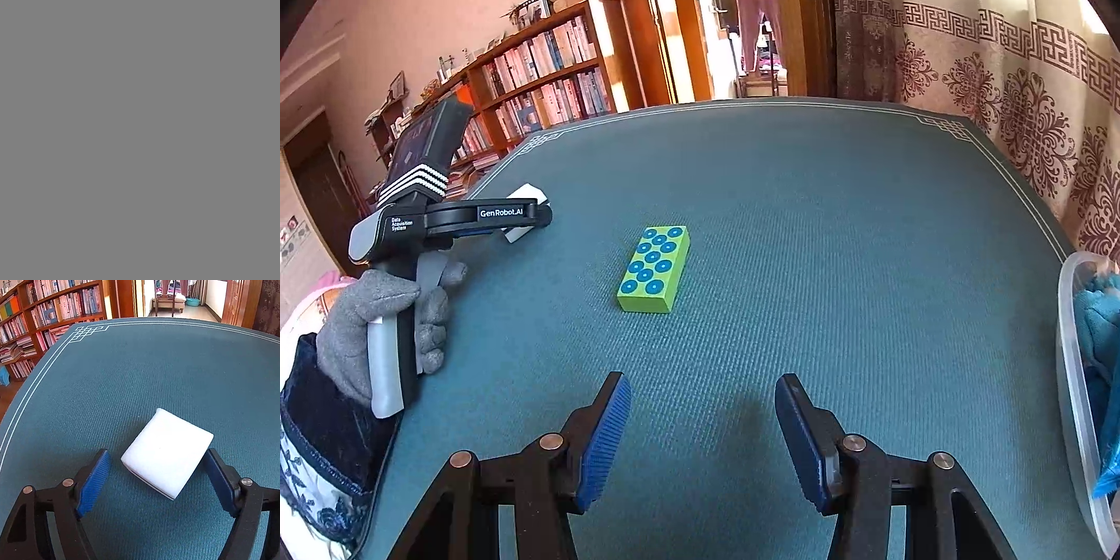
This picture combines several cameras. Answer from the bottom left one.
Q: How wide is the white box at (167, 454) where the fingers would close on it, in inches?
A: Around 1.7 inches across.
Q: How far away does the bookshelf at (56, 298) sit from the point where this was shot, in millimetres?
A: The depth is 753 millimetres.
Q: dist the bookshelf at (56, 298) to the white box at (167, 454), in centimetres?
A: roughly 134.3 centimetres
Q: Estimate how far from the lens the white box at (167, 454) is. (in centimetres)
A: Approximately 9.6 centimetres.
